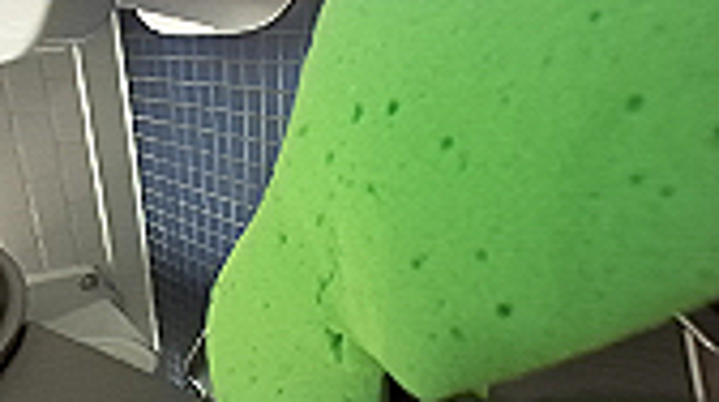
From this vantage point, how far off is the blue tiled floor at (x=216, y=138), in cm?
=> about 83.1cm
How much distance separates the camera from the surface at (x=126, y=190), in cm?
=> about 104.5cm
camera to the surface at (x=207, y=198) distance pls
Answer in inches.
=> about 35.6in
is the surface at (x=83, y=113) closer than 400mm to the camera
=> no
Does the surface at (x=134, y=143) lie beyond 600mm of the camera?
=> yes
